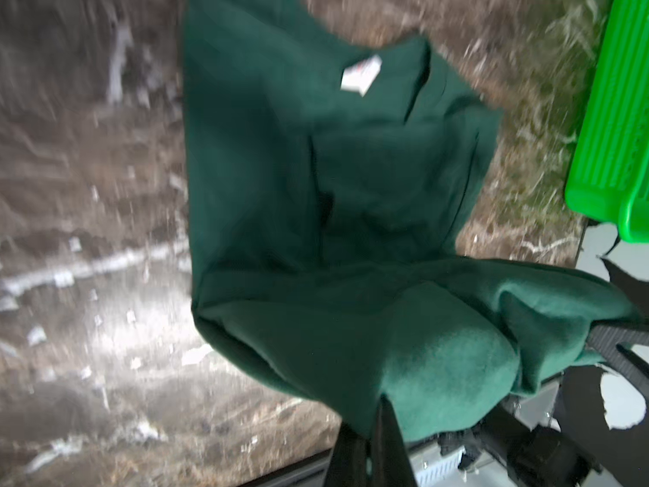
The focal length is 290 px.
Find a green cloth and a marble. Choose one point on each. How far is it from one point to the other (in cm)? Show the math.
Green cloth: at (293, 197), depth: about 23.2 cm
Marble: at (108, 419), depth: about 20.3 cm
Offset across the image: about 19.4 cm
Depth offset = 23.2 - 20.3 = 2.9 cm
Distance = sqrt(offset across the image^2 + depth offset^2) = sqrt(19.4^2 + 2.9^2) = 19.6 cm
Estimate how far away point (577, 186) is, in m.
0.447
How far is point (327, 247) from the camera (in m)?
0.255
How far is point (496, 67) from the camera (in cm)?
32.4
